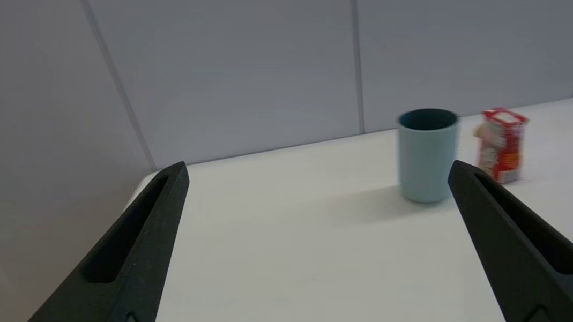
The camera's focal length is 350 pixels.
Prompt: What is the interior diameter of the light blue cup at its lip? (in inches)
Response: 2.7 in

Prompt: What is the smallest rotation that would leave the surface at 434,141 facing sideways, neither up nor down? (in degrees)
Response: 7 degrees

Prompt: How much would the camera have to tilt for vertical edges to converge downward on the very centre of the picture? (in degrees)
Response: 64 degrees

